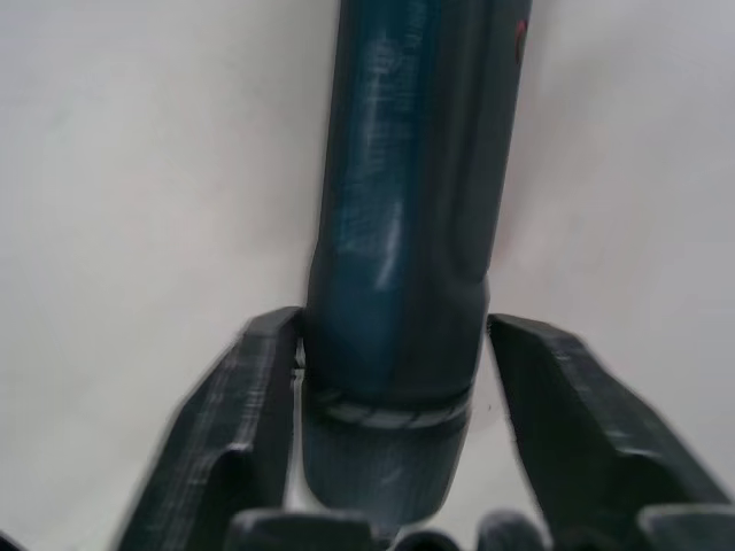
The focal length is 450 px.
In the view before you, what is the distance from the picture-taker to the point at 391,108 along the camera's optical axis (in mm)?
71

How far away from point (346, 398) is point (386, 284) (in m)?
0.02

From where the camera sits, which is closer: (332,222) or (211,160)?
(332,222)

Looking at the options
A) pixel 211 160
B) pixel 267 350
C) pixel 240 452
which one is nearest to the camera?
pixel 240 452

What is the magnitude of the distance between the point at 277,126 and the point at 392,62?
0.04 m

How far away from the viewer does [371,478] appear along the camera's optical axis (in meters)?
0.09

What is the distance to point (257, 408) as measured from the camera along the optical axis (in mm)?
66

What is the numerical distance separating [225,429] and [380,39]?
0.202ft

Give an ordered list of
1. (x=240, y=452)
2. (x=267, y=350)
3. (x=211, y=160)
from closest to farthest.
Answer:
(x=240, y=452) → (x=267, y=350) → (x=211, y=160)

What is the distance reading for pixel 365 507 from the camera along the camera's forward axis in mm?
88

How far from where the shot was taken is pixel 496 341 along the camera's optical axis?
0.313ft

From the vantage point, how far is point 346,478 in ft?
0.29

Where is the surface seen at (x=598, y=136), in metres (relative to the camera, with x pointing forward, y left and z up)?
(0.095, -0.048, 0.028)

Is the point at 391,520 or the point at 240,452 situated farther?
the point at 391,520

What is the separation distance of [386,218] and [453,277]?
1.5 centimetres

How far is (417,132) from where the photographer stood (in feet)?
0.23

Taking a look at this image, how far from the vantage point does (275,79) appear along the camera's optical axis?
0.10 meters

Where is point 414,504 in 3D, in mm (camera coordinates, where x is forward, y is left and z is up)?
(88, -8, -46)

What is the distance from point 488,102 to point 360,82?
2.1 cm

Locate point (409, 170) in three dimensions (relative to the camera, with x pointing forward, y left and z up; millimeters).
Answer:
(73, -6, 16)

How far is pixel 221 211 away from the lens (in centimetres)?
10.5

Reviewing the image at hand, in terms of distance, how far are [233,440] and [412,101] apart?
56 mm

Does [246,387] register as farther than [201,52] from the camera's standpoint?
No
